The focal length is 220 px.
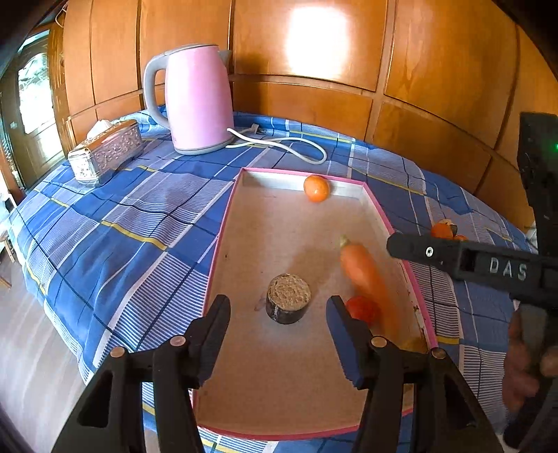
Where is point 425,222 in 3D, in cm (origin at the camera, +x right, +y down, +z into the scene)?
(26.0, -3.6, 30.9)

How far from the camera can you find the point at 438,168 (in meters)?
0.445

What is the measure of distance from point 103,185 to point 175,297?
0.353 metres

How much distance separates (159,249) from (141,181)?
20.6cm

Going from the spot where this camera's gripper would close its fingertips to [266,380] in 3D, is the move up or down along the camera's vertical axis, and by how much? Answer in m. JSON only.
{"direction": "down", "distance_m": 0.069}

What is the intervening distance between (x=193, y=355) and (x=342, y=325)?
6.4cm

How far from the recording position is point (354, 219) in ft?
0.919

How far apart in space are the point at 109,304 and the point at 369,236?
0.311 m

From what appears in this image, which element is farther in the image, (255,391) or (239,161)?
(239,161)

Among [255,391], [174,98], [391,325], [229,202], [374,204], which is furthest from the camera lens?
[174,98]

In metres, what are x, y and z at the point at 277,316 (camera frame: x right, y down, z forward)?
(0.000, 0.059, 0.165)

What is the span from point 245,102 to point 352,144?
1.024 ft

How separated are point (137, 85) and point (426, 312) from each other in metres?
0.974

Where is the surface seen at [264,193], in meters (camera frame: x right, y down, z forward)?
(-0.018, -0.070, 0.301)

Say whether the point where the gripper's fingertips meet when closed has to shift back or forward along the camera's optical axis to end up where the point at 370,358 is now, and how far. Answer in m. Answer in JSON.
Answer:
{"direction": "back", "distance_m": 0.062}

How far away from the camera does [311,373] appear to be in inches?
5.64

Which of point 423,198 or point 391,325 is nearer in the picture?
point 391,325

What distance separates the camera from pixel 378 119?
1.427ft

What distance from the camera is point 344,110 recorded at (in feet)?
1.464

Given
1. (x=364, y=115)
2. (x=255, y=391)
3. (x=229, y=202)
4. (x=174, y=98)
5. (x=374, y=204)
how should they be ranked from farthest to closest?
(x=364, y=115) > (x=174, y=98) > (x=374, y=204) > (x=229, y=202) > (x=255, y=391)

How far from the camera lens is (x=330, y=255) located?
0.230 metres

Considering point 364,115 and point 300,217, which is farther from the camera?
point 364,115

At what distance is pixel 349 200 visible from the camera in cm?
31.0

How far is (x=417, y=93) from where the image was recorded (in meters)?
0.340

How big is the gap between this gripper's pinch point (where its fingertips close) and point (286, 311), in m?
0.029

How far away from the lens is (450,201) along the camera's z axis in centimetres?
36.8

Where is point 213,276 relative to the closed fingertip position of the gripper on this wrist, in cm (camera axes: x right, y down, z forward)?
(-5.2, -0.7, 3.8)
